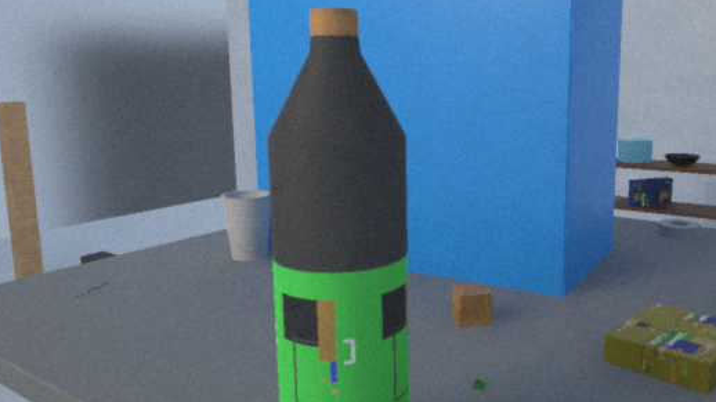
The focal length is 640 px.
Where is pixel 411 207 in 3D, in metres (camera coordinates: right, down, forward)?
(0.074, 0.009, 0.872)

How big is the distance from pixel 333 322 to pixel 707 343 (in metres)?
0.371

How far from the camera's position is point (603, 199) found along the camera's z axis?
2.882ft

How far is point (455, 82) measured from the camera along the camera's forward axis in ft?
2.622

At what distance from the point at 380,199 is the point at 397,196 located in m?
0.015

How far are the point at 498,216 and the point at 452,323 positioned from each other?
16.8cm

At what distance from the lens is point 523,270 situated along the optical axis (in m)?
0.789

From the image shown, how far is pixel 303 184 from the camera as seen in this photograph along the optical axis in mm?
379

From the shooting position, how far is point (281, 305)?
411mm

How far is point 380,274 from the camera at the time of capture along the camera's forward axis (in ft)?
1.290

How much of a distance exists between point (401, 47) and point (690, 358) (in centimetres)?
51.4

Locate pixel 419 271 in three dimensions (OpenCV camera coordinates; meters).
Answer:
(0.086, 0.097, 0.882)

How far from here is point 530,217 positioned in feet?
2.529

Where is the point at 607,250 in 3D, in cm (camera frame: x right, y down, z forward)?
(37.4, 7.5, 92.4)

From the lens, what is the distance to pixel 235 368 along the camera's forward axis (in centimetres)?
62.3

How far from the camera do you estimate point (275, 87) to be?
97.8 cm
